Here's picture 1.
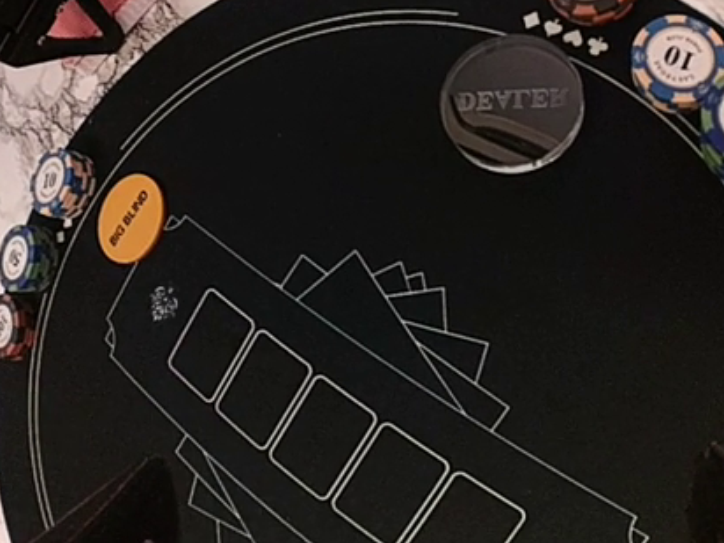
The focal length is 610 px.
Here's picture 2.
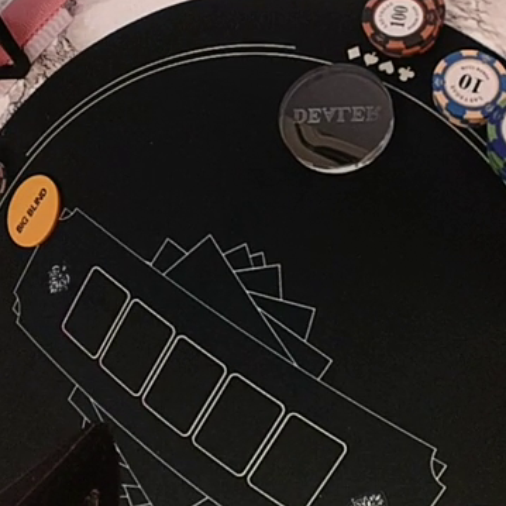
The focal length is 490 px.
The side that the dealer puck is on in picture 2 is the right.
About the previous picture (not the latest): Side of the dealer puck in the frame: right.
